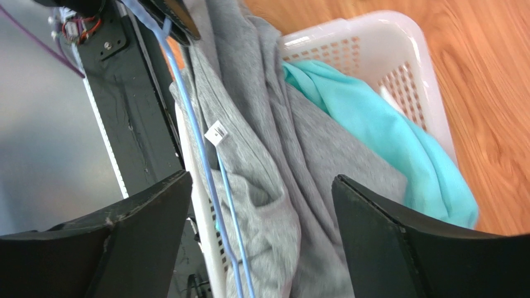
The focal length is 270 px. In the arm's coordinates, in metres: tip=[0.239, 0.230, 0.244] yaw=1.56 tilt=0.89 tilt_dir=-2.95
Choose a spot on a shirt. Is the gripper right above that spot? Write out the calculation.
Shirt: pixel (292, 161)
Spot straight below the gripper: (284, 167)
Error right in the image ≈ 0.005 m
Error up in the image ≈ 0.004 m
Image right, in the arm's axes = (cos(yaw), sin(yaw)) = (cos(1.56), sin(1.56)) = (0.011, 1.000)
Image up, in the arm's axes = (-sin(yaw), cos(yaw)) = (-1.000, 0.011)
Move = error right * image right + error up * image up = 0.005 * (0.011, 1.000) + 0.004 * (-1.000, 0.011) = (-0.004, 0.005) m
Goal = tip + move = (0.239, 0.230) + (-0.004, 0.005) = (0.235, 0.235) m
Distance to move = sqrt((-0.004)^2 + 0.005^2) = 0.006 m
Lined up (within 0.02 m)? 0.006 < 0.02, so yes
